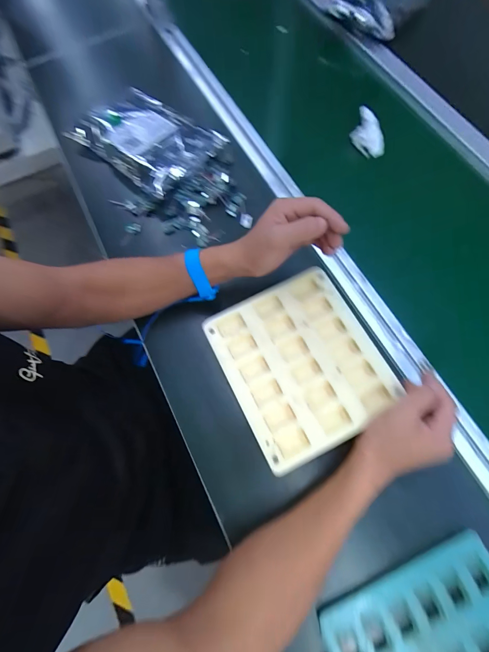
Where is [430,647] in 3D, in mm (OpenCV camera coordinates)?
(191, 329, 301)

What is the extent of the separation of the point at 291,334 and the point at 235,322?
0.073m

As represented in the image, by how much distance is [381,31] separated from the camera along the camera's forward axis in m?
0.603

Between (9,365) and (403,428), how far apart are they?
39.9 cm

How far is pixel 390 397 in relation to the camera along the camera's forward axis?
13.48 inches

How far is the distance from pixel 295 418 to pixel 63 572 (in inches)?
10.07

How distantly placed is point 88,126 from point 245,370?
53.5cm

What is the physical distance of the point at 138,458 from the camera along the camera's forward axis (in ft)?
1.600

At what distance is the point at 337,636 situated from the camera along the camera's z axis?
0.308 meters

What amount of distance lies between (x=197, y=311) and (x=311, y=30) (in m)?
0.707

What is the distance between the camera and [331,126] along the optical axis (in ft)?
3.643

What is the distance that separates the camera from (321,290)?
39.0 centimetres

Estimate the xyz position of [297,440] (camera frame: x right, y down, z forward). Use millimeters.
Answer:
(60, 130, 334)

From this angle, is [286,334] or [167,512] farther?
[167,512]

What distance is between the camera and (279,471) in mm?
322

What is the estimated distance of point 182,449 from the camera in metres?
0.508

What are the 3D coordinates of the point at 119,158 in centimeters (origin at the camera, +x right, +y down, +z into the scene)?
(-21.2, -28.5, 50.1)

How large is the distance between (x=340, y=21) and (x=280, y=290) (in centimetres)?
65.9

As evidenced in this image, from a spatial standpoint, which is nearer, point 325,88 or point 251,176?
point 251,176

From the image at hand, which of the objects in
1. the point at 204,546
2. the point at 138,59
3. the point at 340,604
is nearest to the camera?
the point at 340,604

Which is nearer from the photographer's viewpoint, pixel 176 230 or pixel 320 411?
pixel 320 411

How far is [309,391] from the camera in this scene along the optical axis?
0.348 metres

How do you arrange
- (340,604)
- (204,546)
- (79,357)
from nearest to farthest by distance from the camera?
(340,604) < (204,546) < (79,357)
